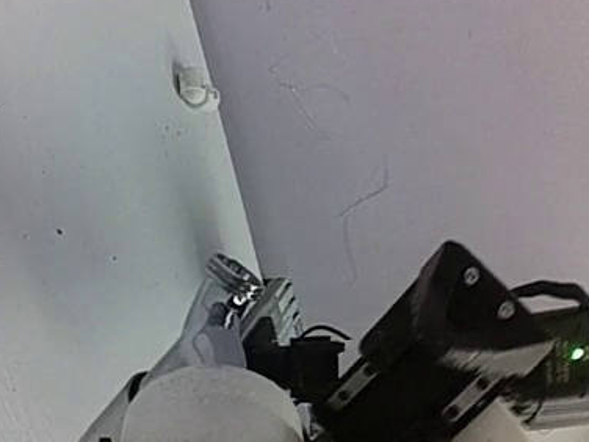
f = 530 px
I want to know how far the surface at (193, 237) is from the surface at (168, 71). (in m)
Around 0.219 m

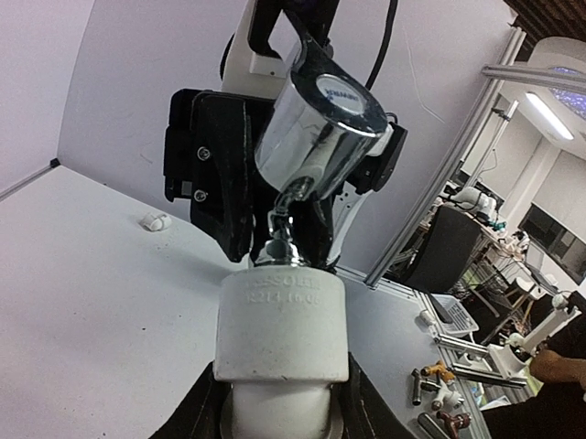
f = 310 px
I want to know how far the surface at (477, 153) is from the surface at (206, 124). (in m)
Around 3.920 m

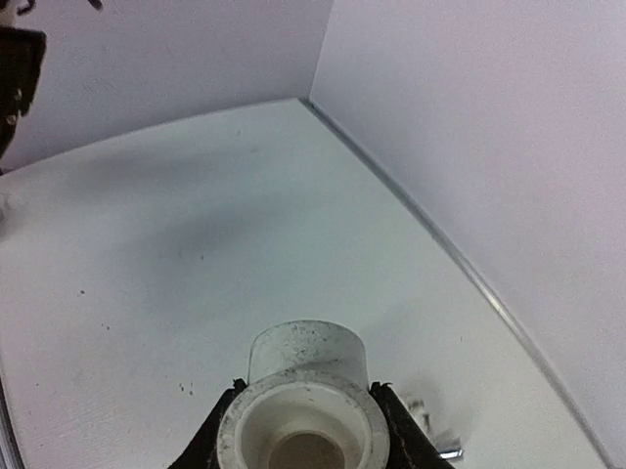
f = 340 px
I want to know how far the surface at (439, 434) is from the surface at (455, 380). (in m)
Around 0.083 m

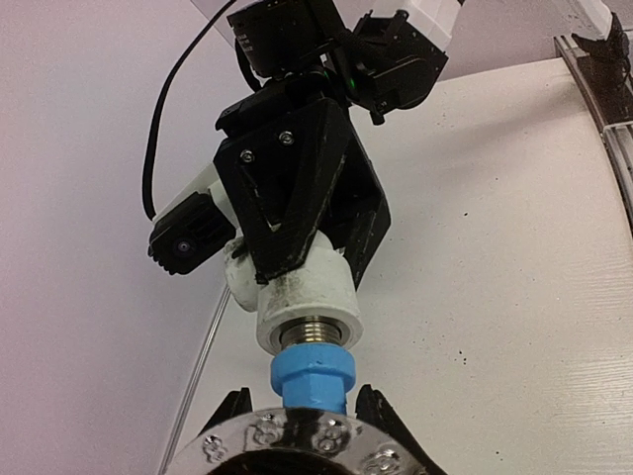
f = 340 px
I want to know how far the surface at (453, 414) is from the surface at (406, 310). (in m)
Around 0.158 m

